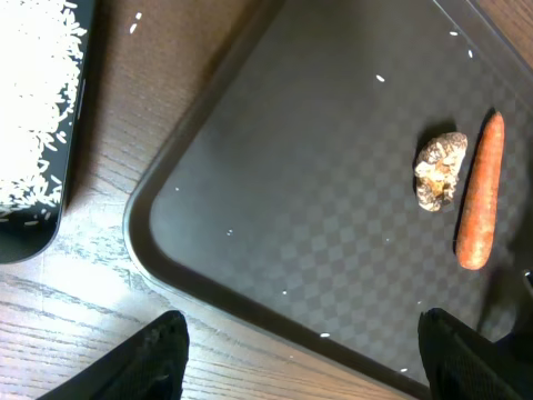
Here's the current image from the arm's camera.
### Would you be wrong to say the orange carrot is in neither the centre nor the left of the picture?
no

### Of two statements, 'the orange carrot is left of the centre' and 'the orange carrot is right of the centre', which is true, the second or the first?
the second

